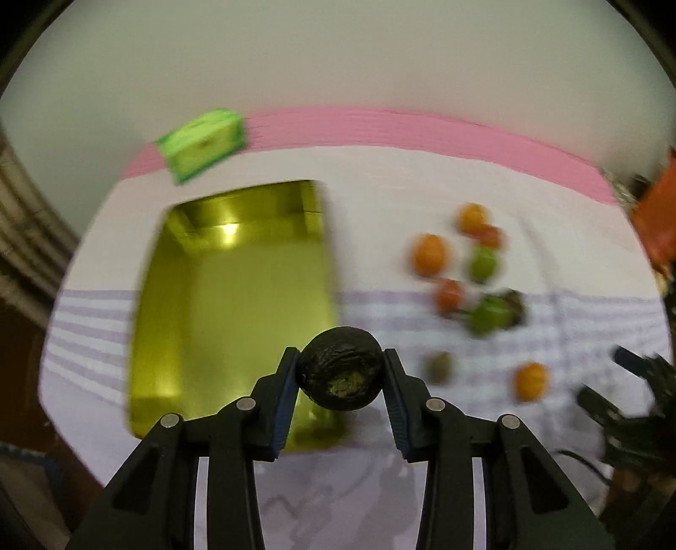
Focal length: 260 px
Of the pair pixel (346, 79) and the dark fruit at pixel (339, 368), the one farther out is pixel (346, 79).
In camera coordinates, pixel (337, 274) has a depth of 245mm.
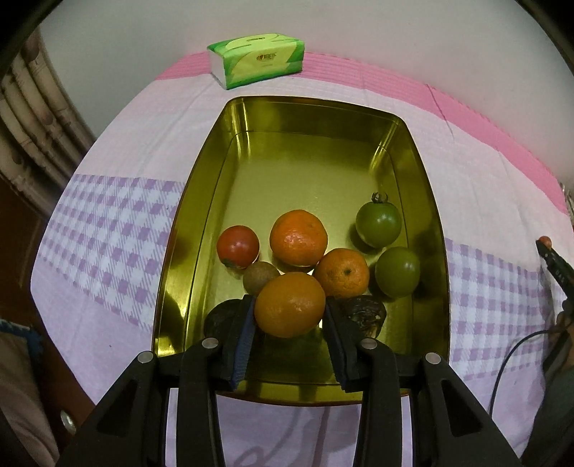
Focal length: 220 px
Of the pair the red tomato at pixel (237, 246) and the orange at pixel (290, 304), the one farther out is the red tomato.
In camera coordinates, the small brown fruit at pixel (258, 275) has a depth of 139mm.
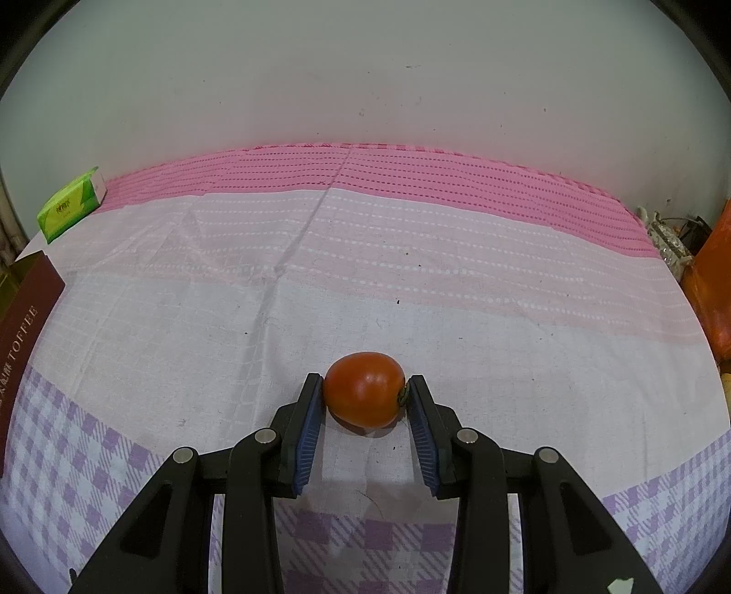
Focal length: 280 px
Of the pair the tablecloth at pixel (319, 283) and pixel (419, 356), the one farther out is the tablecloth at pixel (319, 283).
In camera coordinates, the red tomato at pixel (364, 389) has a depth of 103mm.
